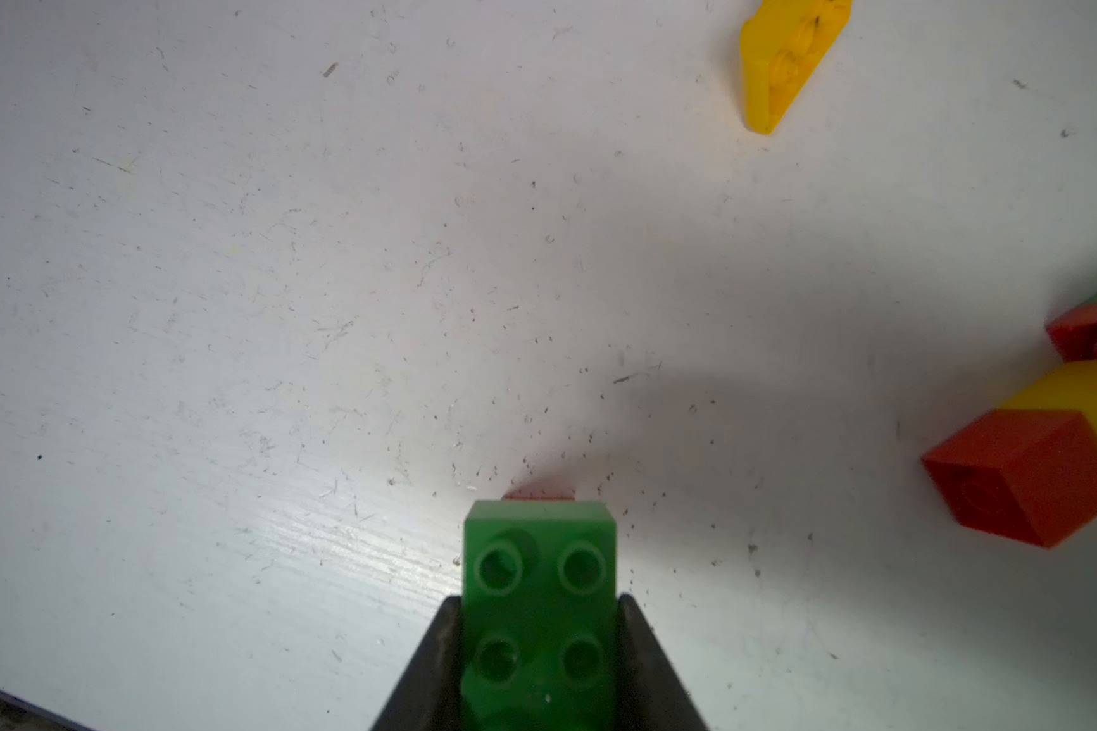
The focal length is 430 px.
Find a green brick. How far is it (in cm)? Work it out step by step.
Position in the image: (539, 583)
Edge pixels: (463, 629), (614, 631)
Size in pixels = √((614 - 463)² + (631 - 629)²) = 151 px
True size ≈ 2.9 cm
Depth = focal length × true size / size in pixels = 430 × 2.9 / 151 = 8.3 cm
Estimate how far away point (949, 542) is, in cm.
18.4
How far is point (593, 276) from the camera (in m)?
0.19
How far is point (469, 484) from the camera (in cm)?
18.4
